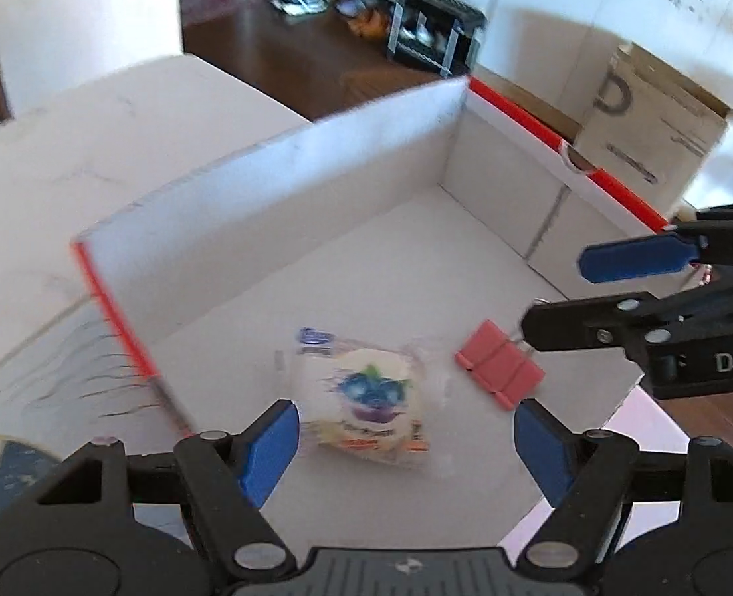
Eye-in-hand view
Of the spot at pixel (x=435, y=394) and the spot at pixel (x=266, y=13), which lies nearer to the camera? spot at pixel (x=435, y=394)
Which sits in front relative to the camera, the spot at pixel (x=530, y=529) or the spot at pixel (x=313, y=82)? spot at pixel (x=530, y=529)
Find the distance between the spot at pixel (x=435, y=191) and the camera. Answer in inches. 14.5
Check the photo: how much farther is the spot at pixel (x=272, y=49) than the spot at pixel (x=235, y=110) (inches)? 59.1
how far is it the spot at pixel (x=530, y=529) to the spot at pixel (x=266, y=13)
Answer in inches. 98.7
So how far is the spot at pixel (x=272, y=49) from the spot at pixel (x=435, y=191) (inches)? 74.7
